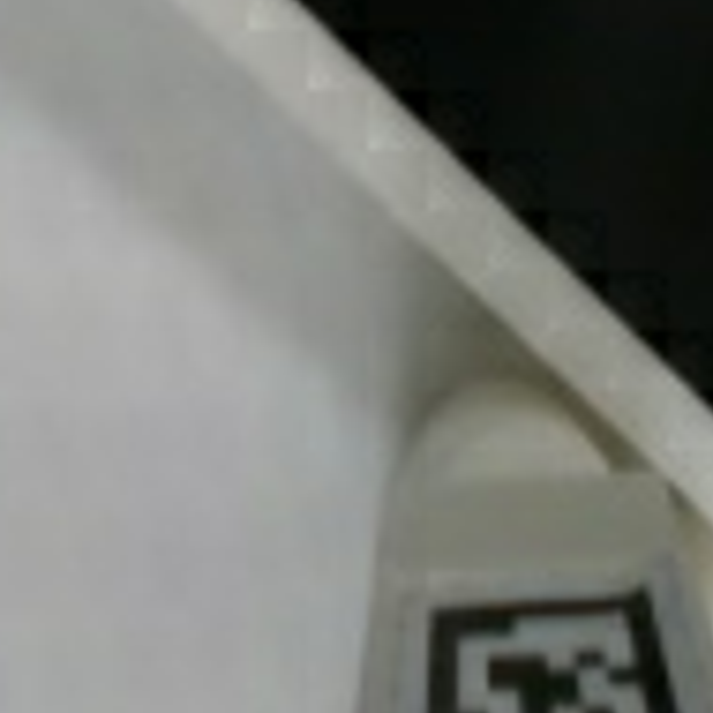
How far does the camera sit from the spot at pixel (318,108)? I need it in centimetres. It's 13.7 cm away.
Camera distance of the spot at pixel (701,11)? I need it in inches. I'd estimate 6.4 in.
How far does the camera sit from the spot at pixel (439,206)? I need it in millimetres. About 138 mm.
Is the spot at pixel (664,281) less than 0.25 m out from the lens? Yes
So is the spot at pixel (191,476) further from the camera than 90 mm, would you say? Yes
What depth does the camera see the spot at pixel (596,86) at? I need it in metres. Estimated at 0.163 m.
